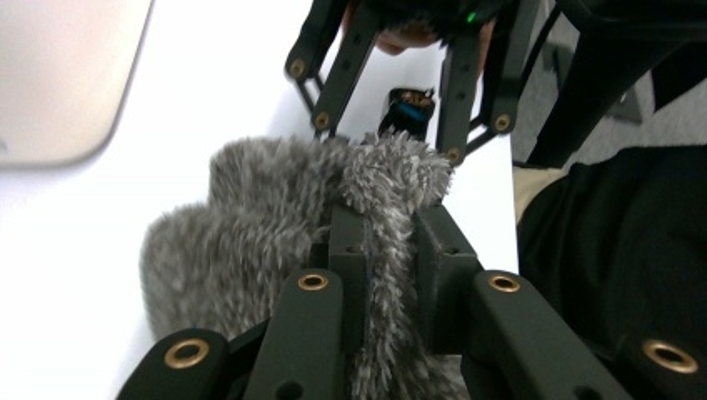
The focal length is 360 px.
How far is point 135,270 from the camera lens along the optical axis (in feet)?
0.66

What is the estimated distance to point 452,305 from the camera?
7.5 centimetres

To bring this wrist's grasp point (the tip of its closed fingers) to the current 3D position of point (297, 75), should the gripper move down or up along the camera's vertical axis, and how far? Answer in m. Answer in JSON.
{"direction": "up", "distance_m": 0.058}

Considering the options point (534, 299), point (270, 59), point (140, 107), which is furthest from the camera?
point (270, 59)

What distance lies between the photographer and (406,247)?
0.286ft

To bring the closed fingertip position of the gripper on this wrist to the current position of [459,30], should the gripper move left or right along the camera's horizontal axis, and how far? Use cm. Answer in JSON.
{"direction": "right", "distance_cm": 2.9}

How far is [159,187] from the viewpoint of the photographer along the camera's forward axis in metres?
0.23

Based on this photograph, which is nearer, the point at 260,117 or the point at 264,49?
the point at 260,117

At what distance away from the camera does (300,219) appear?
4.43 inches

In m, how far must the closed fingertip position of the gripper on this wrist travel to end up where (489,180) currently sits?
0.17

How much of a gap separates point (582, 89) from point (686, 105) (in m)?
1.26

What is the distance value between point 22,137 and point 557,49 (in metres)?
1.59

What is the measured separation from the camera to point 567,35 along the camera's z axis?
142.9 cm

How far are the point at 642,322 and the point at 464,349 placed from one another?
26.4cm

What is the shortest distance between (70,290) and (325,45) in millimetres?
186

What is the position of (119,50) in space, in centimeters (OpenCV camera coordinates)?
(-17.1, -10.9, 26.1)

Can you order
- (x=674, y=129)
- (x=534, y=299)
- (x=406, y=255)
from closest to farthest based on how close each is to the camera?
1. (x=534, y=299)
2. (x=406, y=255)
3. (x=674, y=129)

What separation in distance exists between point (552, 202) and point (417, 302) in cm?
33.7

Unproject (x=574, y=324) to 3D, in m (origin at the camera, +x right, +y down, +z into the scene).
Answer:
(0.170, 0.095, 0.276)

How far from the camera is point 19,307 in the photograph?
18.7 centimetres

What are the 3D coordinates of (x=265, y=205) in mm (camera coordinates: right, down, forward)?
(-28, 2, 117)

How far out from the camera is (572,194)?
356 mm

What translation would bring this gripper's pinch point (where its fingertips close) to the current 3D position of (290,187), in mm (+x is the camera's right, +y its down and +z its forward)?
(-30, -12, 4)

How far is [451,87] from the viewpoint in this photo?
13.7 centimetres

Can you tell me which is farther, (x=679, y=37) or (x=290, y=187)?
(x=679, y=37)

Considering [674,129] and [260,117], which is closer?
[260,117]

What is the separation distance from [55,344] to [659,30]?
0.51 meters
